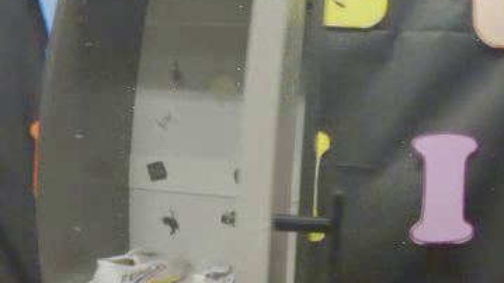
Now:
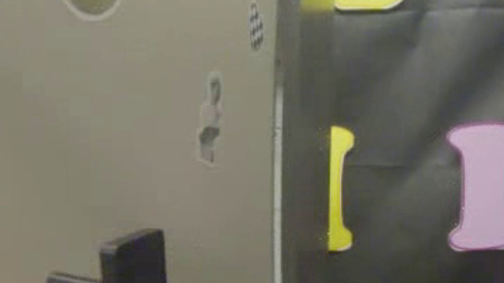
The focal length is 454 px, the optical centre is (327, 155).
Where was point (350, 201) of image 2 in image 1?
[325, 197]
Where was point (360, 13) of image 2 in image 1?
[342, 30]
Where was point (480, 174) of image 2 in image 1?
[440, 177]
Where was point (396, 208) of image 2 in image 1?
[365, 204]
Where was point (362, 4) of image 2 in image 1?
[345, 22]
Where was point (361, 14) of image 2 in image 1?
[343, 31]
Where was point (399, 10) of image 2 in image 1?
[376, 29]
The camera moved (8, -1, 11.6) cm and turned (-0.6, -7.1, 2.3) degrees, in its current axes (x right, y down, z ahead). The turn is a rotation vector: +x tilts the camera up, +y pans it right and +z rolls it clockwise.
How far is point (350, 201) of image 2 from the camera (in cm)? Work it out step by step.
Match in image 1: (325, 197)
Lens distortion: too large to triangulate
Depth ~ 96.1 cm
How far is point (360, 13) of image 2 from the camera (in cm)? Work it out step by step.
Match in image 1: (342, 30)
Lens distortion: too large to triangulate
Depth ~ 95.3 cm
